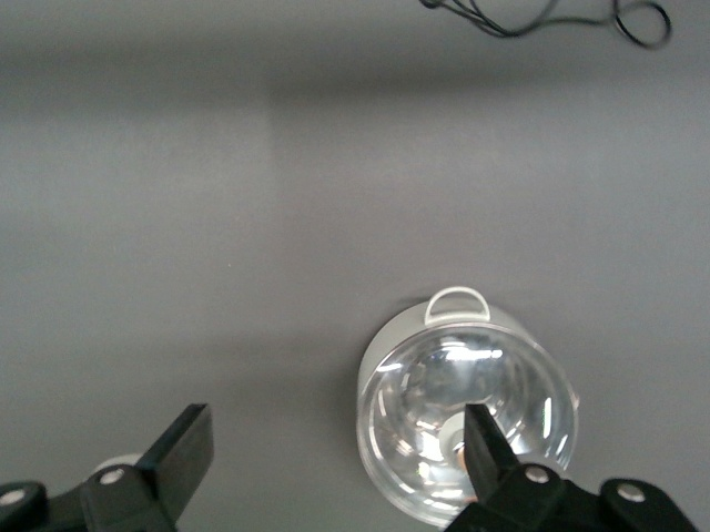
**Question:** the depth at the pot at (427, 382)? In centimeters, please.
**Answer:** It's roughly 57.5 cm from the lens.

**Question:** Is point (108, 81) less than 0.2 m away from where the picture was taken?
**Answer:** Nope

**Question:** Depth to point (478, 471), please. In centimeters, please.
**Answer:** The camera is 13.0 cm from point (478, 471).

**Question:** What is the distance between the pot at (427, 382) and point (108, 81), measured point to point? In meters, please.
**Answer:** I get 0.585 m.

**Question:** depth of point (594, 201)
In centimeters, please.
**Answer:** I'd estimate 56.2 cm.

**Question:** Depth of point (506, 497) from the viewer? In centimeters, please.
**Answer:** Roughly 9.7 cm from the viewpoint.

